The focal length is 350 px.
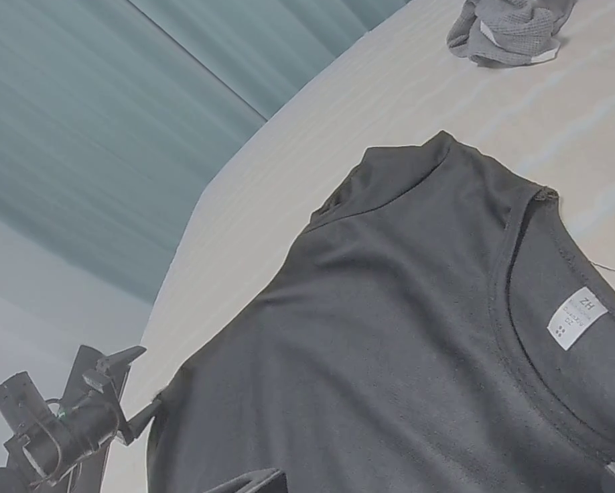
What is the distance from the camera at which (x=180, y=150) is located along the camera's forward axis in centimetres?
180.1

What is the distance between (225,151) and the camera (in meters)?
1.790

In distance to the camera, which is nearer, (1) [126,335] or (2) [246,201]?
(2) [246,201]

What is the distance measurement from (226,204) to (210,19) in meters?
0.951

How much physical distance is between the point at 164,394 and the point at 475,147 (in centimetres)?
54.0

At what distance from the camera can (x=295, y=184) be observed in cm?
58.7

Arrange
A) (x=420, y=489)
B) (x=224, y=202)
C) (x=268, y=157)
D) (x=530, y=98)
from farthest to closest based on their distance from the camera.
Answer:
(x=224, y=202) → (x=268, y=157) → (x=530, y=98) → (x=420, y=489)

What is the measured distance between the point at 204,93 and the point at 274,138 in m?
0.820

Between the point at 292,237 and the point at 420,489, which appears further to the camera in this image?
the point at 292,237

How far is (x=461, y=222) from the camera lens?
237 millimetres

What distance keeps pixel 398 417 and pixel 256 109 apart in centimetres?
165.2

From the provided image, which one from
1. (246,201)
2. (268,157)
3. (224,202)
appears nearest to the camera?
(246,201)

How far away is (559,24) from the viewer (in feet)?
0.979

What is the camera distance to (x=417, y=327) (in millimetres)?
214

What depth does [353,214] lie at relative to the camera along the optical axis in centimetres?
34.7

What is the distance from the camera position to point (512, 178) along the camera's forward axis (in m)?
0.214

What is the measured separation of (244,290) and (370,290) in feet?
0.884

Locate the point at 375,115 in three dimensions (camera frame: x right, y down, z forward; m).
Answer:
(0.092, -0.196, 0.508)

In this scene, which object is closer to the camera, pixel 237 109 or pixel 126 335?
pixel 237 109

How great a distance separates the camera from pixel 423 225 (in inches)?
10.50

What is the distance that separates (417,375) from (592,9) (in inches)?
17.70

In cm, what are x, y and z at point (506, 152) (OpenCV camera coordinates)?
(15.3, -8.1, 24.7)

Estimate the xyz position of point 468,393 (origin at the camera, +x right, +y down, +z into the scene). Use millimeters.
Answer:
(83, 78, 160)
